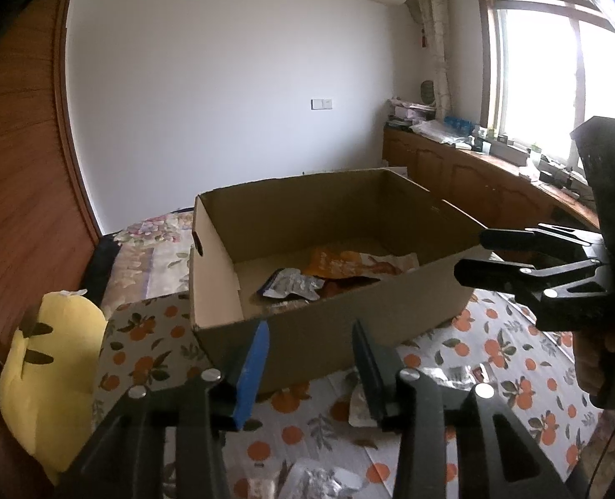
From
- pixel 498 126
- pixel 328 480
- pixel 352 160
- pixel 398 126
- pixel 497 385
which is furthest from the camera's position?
pixel 352 160

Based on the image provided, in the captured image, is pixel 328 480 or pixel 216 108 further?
pixel 216 108

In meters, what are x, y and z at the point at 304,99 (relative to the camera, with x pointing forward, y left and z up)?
(1.721, 0.022, 1.152)

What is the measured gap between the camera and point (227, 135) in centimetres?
169.2

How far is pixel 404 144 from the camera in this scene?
1849 mm

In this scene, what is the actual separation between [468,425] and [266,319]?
0.126 m

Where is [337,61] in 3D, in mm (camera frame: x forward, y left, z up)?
(1600, -230, 1484)

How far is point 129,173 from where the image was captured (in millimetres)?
1545

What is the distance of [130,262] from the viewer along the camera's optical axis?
0.760 meters

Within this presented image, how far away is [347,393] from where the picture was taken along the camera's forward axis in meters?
0.222

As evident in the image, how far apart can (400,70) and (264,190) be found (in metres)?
2.235

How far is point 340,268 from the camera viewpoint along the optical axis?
357mm

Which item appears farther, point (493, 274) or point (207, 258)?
point (207, 258)

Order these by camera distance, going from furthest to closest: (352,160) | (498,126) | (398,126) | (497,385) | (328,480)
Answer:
(352,160)
(398,126)
(498,126)
(497,385)
(328,480)

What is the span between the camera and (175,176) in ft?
5.612

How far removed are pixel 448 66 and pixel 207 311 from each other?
2.355m

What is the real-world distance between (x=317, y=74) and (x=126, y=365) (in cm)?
205.9

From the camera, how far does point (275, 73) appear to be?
1544mm

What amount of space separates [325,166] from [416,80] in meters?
1.250

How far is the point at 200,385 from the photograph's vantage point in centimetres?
6.9

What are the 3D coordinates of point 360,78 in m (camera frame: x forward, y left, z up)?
(1.726, -0.421, 1.411)

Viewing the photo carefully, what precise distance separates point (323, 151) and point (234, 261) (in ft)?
5.995

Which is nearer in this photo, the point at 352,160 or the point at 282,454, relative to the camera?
the point at 282,454
